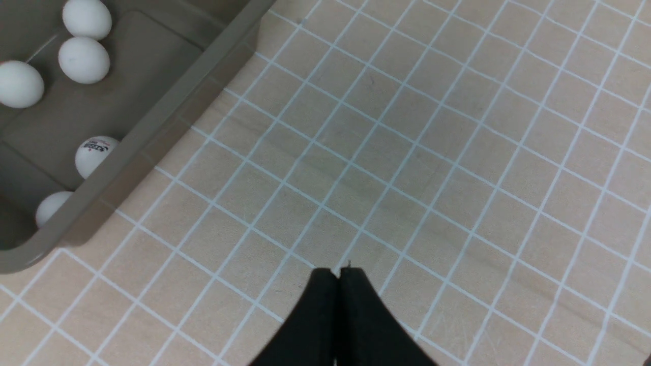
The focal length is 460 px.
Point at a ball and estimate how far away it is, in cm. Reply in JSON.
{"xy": [21, 80], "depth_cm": 36.9}
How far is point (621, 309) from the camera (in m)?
0.358
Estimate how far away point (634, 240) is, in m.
0.378
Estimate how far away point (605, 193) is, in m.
0.391
